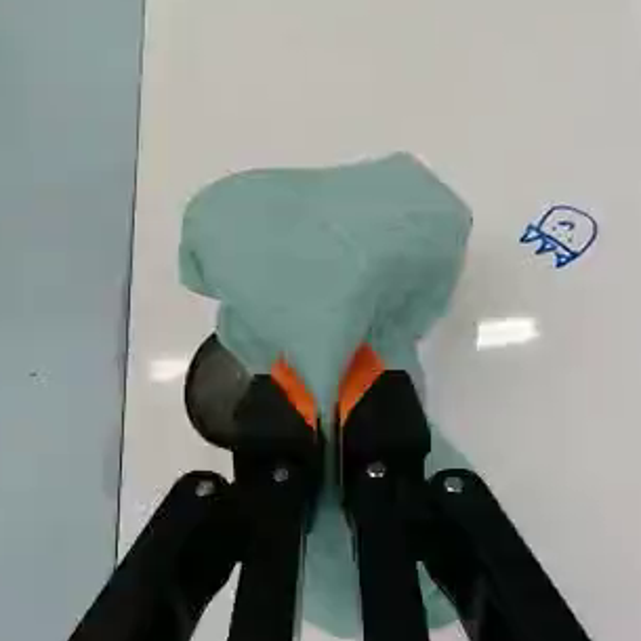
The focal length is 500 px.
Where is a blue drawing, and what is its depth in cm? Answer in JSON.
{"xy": [562, 236], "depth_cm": 33.1}
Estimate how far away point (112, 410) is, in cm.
124.9
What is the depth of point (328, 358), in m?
0.151
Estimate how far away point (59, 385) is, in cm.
132.4
